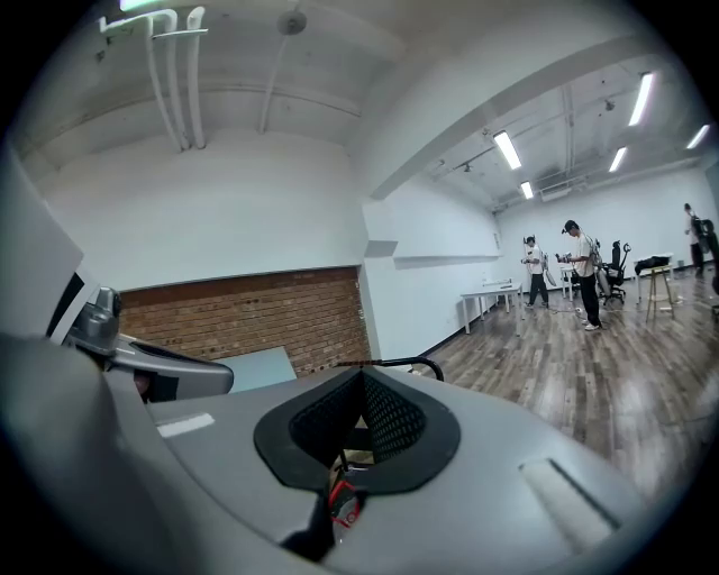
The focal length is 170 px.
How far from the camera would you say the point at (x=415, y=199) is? 2.50 metres
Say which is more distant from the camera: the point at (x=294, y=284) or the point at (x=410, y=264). The point at (x=410, y=264)
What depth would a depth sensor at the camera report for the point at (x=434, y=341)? 2.40 metres
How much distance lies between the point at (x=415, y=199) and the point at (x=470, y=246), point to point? 1.81 metres
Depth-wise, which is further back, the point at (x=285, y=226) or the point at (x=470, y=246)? The point at (x=470, y=246)
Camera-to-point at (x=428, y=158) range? 1.17 metres
